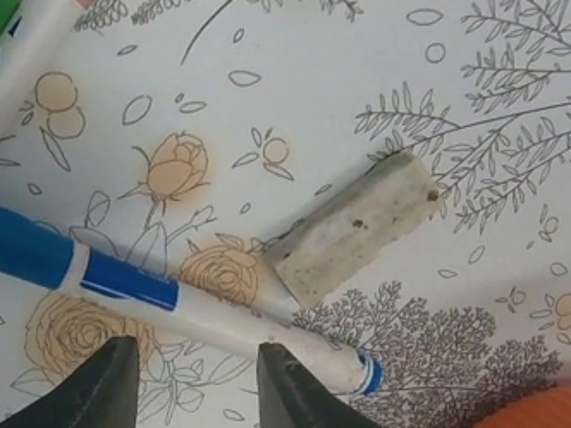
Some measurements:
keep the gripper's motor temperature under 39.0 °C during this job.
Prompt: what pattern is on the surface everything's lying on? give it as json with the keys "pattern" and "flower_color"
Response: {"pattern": "floral line drawings with leaves", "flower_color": "peach"}

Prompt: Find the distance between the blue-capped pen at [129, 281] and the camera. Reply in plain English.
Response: Close to 0.180 metres.

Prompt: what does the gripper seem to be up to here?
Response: reaching to pick something up

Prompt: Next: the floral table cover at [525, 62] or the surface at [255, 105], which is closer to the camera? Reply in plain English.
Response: The surface at [255, 105].

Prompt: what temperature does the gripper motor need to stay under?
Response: 39.0 °C

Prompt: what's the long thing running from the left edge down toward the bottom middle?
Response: it's a white marker with a blue cap.

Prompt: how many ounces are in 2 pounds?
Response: 32 ounces

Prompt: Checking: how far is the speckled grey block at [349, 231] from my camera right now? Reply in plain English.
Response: Approximately 0.203 metres.

